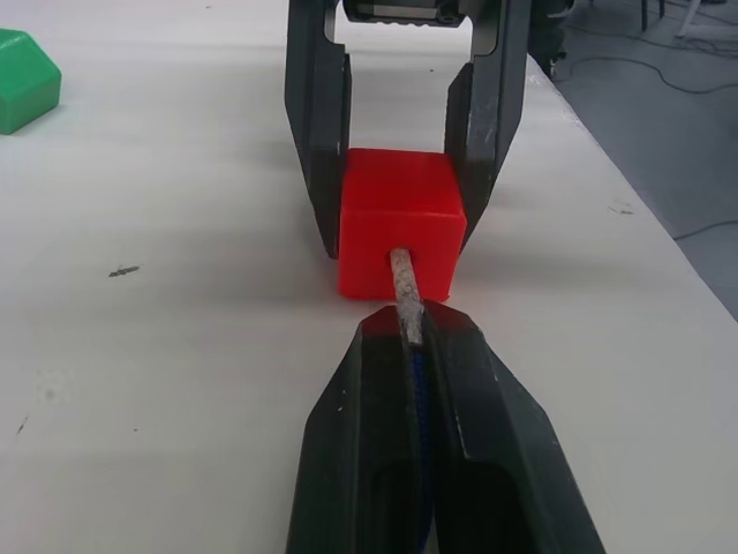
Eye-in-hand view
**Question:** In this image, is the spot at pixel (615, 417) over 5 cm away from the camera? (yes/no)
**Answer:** yes

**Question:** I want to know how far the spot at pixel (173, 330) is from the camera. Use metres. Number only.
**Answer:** 0.11

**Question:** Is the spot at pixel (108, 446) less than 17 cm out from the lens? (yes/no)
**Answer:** yes

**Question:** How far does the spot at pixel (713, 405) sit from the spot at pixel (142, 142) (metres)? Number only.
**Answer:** 0.20

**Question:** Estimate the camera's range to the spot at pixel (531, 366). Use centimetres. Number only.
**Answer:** 11

